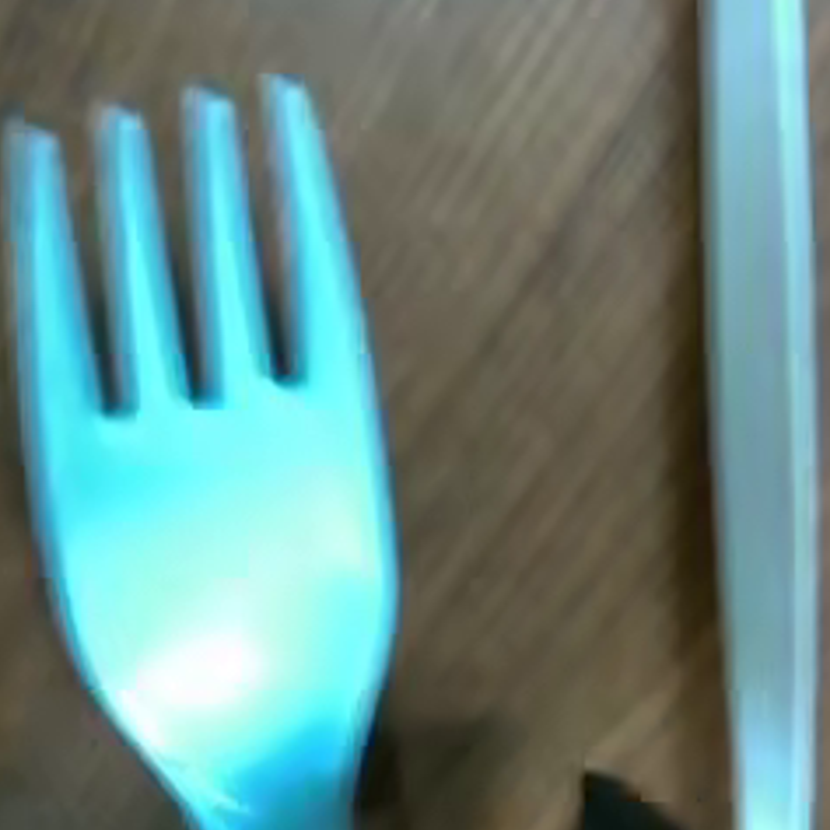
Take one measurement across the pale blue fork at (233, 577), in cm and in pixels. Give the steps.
Actual size ≈ 2.6 cm
Edge pixels: (54, 603), (394, 554)
Size in pixels = √((394 - 54)² + (603 - 554)²) = 344 px
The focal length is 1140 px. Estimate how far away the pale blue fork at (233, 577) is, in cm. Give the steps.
Depth = focal length · actual size / size in pixels = 1140 · 2.6 / 344 = 8.6 cm
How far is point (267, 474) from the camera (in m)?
0.084
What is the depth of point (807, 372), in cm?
9.8
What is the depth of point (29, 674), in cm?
9.4
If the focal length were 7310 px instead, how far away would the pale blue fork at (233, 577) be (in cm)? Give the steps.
Depth = focal length · actual size / size in pixels = 7310 · 2.6 / 344 = 55.2 cm
